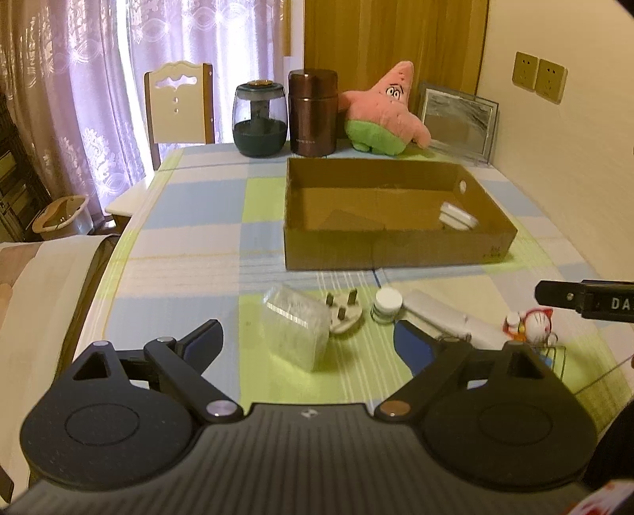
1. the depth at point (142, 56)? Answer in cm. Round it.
106cm
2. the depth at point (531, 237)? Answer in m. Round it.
0.44m
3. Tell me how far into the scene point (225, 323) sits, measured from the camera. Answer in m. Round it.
0.31m
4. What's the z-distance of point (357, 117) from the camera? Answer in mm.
605mm
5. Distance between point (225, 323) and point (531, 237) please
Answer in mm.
537mm
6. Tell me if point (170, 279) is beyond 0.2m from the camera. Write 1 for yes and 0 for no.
1
